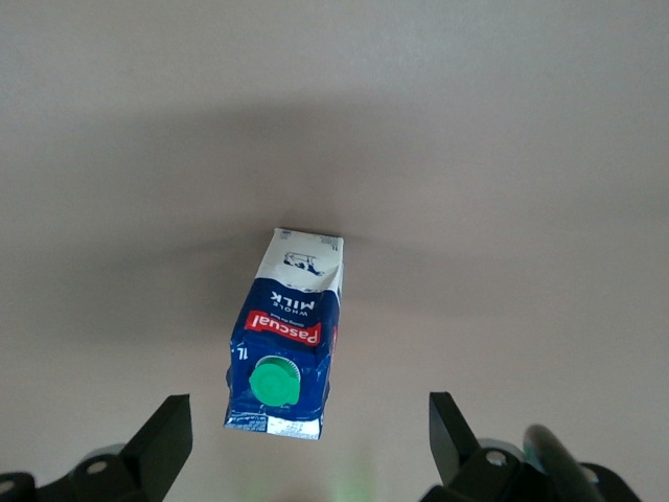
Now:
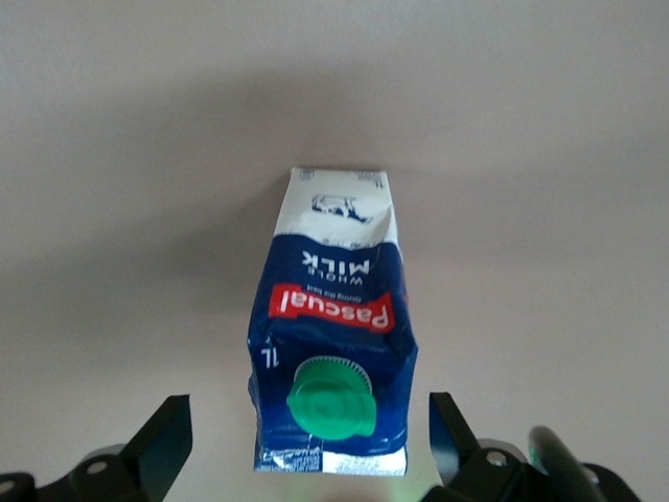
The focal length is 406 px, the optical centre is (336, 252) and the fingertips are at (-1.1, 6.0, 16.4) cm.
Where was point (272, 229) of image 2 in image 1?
[254, 272]
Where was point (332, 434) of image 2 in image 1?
[273, 403]
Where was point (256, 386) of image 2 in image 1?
[231, 371]
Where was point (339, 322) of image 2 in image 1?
[287, 337]
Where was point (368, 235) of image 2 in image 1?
[318, 284]
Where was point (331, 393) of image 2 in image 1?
[275, 377]
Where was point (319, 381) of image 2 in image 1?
[269, 370]
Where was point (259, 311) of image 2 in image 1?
[239, 325]
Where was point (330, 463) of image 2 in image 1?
[272, 425]
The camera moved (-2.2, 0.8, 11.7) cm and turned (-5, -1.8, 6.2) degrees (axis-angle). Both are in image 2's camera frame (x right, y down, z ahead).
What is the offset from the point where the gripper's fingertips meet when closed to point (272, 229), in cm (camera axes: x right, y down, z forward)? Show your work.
Same point in image 1: (254, 272)
Lens distortion: small, but the shift is too small to rely on once the turn is undone
Depth ~ 34.4 cm
Right of the camera = (x - centre x) * depth / focal length = (272 - 336) * 34.4 / 406 = -5.4 cm
Down from the camera = (y - centre y) * depth / focal length = (229 - 252) * 34.4 / 406 = -1.9 cm
From the fingertips = (right, down, depth) - fingertips = (-5.4, -1.9, 34.4) - (-1.1, 6.0, 16.4) = (-4.3, -7.9, 18.0) cm
Between the fingers? no
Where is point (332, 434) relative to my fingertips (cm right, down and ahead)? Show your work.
Same point in image 1: (273, 403)
Lens distortion: small
Without the rotation = (273, 403) rotated by (5, 1.8, -6.2) degrees = (302, 368)
Disparity in y = 368 - 434 = -66 px
Pixels from centre = 368 - 252 = 116 px
Depth = (focal length * move down - pixels from centre * move ahead) / disparity = (406 * 0.8 - 116 * 11.7) / (-66) = (324.8 - 1357.2) / (-66) = -1032.4 / (-66) = 15.6 cm
Right of the camera = (x - centre x) * depth / focal length = (332 - 336) * 15.6 / 406 = -0.2 cm
Down from the camera = (y - centre y) * depth / focal length = (434 - 252) * 15.6 / 406 = 7.0 cm
From the fingertips = (right, down, depth) - fingertips = (-0.2, 7.0, 15.6) - (-1.1, 6.0, 16.4) = (0.9, 1.0, -0.8) cm
Between the fingers? maybe
